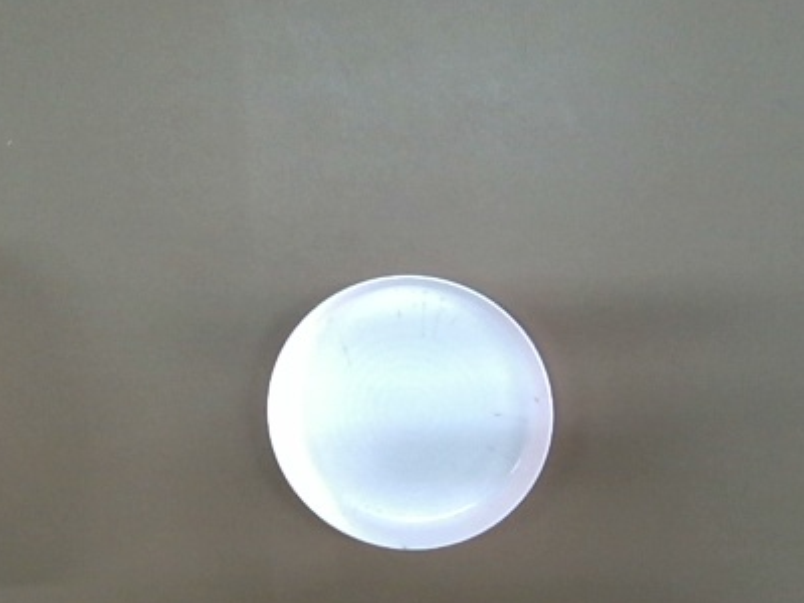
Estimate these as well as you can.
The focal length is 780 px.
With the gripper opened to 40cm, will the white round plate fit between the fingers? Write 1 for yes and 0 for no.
1
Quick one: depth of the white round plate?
51.5cm
